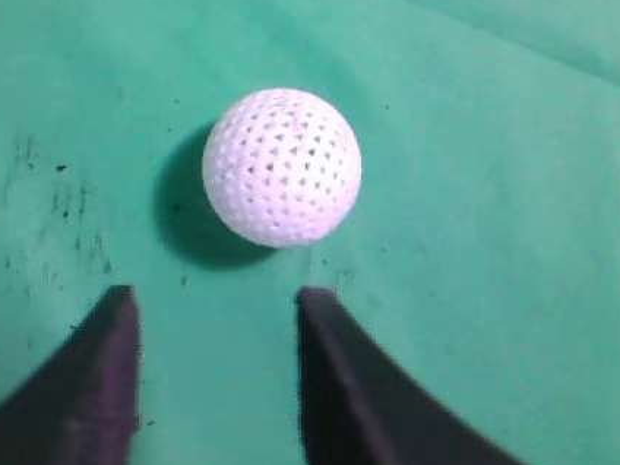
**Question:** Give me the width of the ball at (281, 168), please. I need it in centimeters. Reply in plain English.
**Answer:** The ball at (281, 168) is approximately 4.0 cm in width.

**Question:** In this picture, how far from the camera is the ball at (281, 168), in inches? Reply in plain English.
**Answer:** In camera coordinates, the ball at (281, 168) has a depth of 6.7 in.

